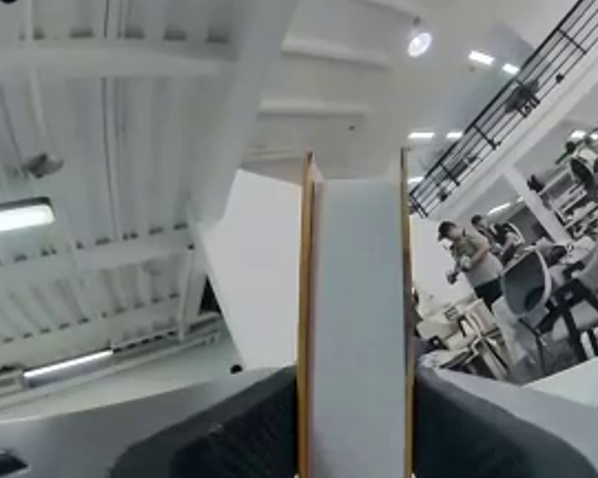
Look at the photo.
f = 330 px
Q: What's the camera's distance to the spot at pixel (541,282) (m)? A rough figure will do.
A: 1.7
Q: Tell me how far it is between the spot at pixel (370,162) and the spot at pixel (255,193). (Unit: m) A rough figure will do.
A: 4.6
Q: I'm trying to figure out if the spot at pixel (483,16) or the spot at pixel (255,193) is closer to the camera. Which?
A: spot at pixel (255,193)
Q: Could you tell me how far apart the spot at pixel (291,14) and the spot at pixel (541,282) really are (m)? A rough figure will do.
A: 2.1
